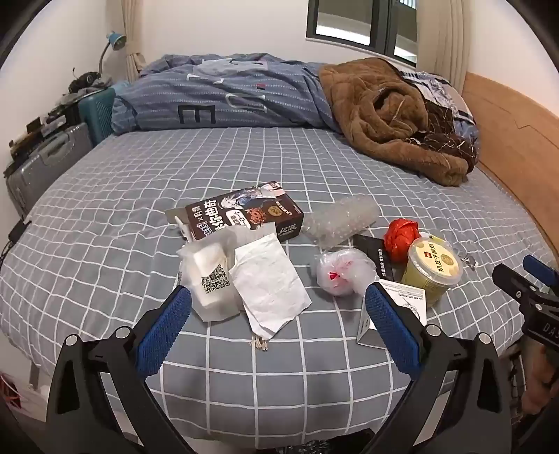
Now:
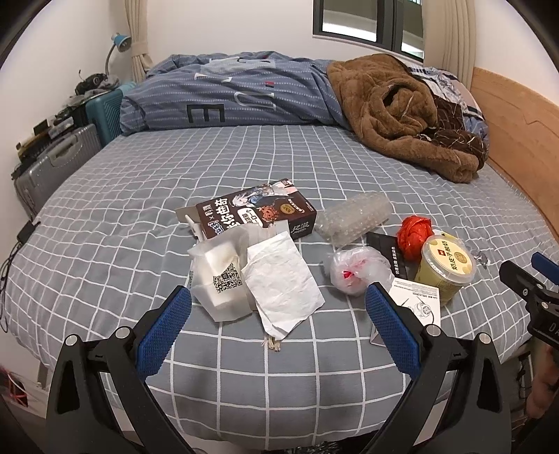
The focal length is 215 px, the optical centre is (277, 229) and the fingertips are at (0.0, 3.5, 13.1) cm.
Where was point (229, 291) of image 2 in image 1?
[216, 291]
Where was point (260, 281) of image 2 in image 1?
[248, 282]
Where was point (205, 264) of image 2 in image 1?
[193, 265]
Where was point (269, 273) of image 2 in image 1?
[257, 274]
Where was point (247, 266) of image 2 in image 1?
[234, 267]
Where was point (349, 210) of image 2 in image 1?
[336, 212]
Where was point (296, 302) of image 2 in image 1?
[283, 303]
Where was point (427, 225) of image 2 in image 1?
[413, 227]
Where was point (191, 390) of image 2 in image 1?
[181, 390]
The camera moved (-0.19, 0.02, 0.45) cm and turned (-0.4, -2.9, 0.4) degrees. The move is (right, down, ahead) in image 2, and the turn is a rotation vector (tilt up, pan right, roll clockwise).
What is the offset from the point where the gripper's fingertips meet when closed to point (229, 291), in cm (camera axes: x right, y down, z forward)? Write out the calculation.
Same point in image 1: (216, 291)
Lens distortion: small
Corrected for the turn = (216, 291) rotated by (0.4, 2.9, -0.4) degrees = (228, 289)
Shift in y = 289 − 291 = -2 px, too small to triangulate
Depth ≈ 20.4 cm
Right of the camera ≈ -4.8 cm
Down from the camera ≈ 6.1 cm
Offset = (right, down, depth) − fingertips = (-4.8, 6.1, 20.4) − (0.0, 3.5, 13.1) = (-4.8, 2.6, 7.3) cm
Between the fingers? no
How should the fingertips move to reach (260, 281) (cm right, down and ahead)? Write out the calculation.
Same point in image 1: (248, 282)
Lens distortion: small
Corrected for the turn = (248, 282) rotated by (0.4, 2.9, -0.4) degrees = (259, 280)
Shift in x = 259 − 260 = -1 px, too small to triangulate
Depth ≈ 20.9 cm
Right of the camera ≈ -1.7 cm
Down from the camera ≈ 5.2 cm
Offset = (right, down, depth) − fingertips = (-1.7, 5.2, 20.9) − (0.0, 3.5, 13.1) = (-1.7, 1.7, 7.8) cm
Between the fingers? no
